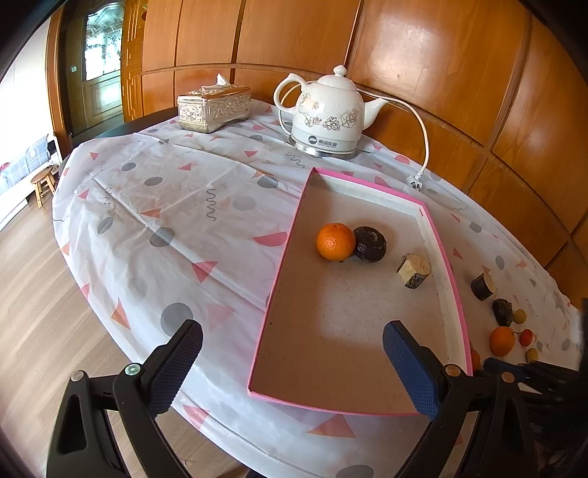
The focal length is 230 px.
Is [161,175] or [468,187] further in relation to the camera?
[468,187]

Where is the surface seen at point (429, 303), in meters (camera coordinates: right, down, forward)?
(0.152, 0.053, 0.212)

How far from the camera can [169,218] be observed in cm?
23.9

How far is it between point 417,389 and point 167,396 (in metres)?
0.096

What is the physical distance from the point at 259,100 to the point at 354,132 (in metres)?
0.369

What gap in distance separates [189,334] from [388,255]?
23.0 cm

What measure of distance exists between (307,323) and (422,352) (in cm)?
11.3

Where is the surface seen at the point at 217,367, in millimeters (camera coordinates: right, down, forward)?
(-56, 84, 149)

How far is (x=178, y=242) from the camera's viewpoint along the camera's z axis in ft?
0.709

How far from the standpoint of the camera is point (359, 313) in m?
0.194

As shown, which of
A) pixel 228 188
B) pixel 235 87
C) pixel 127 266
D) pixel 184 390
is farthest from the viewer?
pixel 235 87

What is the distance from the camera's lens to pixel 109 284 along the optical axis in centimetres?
18.1

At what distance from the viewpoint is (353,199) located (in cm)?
31.9

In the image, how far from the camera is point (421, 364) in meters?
0.069

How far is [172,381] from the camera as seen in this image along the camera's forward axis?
0.231 ft

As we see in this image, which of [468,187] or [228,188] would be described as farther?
[468,187]

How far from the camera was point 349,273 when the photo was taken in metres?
0.223

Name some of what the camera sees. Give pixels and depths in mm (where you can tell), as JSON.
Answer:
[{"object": "tablecloth", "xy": [176, 206], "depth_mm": 255}, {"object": "tray", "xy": [355, 318], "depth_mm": 189}, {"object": "near-black fruit", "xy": [369, 243], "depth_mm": 223}, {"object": "small wooden stool", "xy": [43, 182]}]
